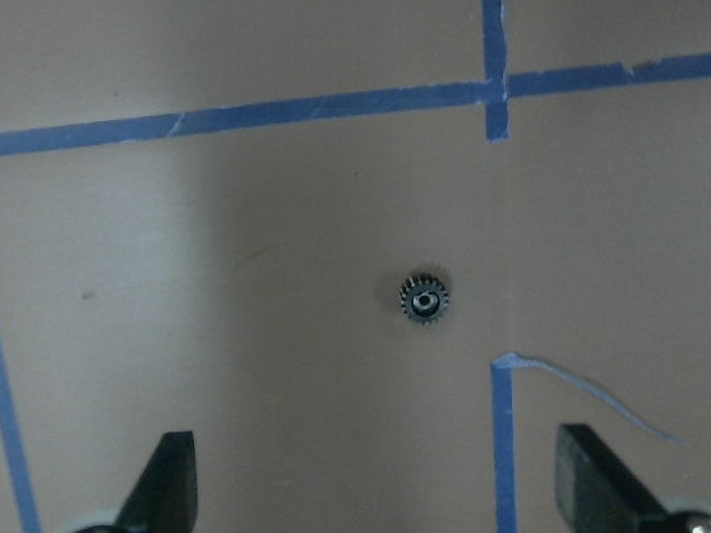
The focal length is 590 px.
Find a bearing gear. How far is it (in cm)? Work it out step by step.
Location: (421, 297)
Edges: (405, 280), (440, 316)
Size in pixels = sqrt((440 - 405)^2 + (316 - 280)^2) = 50 px
Physical size ≈ 2.3 cm
Distance from the camera = focal length * physical size / size in pixels = 590 * 2.3 / 50 = 27.1 cm
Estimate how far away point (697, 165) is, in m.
0.261
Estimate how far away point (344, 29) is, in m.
0.249
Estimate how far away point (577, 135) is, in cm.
25.8
